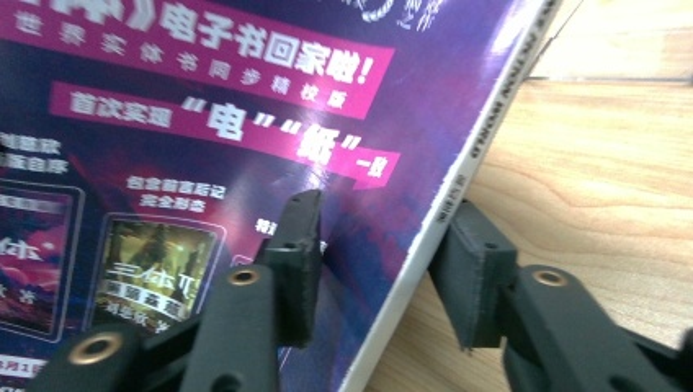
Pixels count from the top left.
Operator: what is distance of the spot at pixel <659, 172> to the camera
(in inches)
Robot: 5.7 in
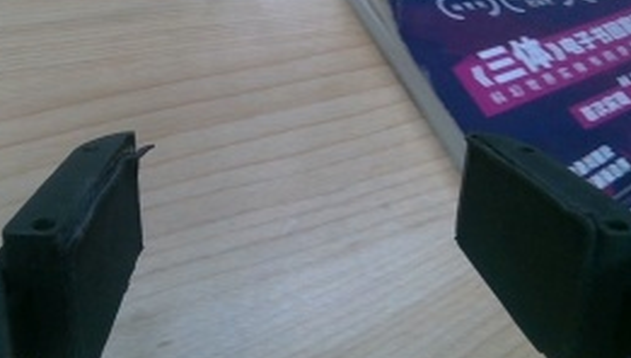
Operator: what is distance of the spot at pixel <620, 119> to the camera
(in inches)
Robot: 8.4 in
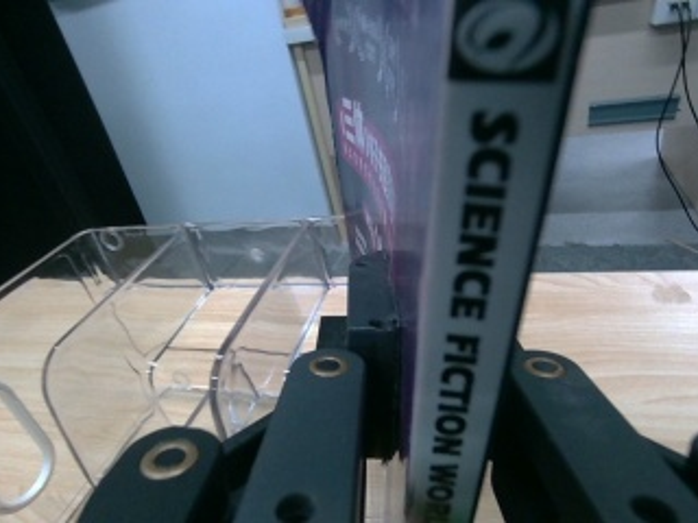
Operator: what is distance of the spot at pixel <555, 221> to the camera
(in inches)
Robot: 59.7 in
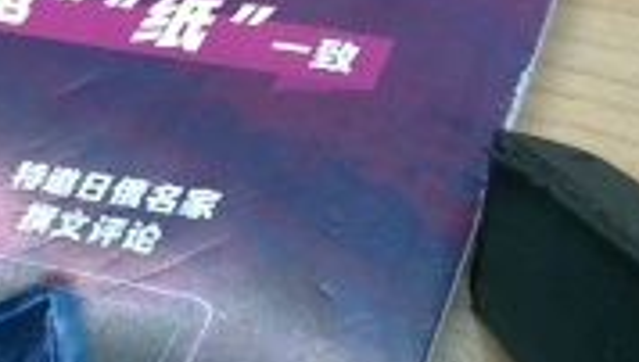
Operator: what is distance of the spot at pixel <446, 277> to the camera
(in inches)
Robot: 4.0 in
